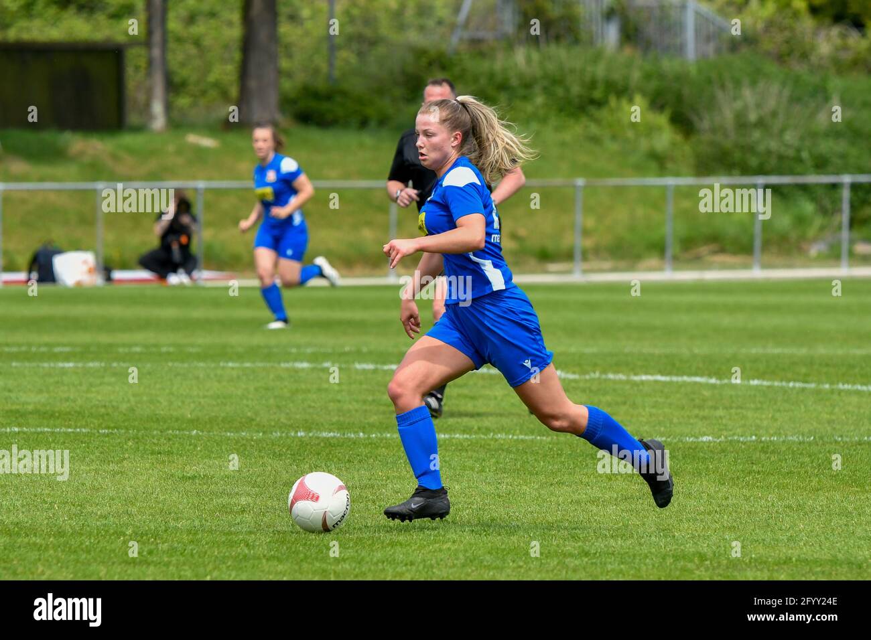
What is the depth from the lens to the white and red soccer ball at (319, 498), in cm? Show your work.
Edges: (288, 502), (350, 502)
Physical size parallel to the image plane: about 28.2 cm
Size in the image = 350 - 288 = 62 px
Focal length: about 1500 px
Depth = focal length * physical size / size in the image = 1500 * 28.2 / 62 = 682.3 cm
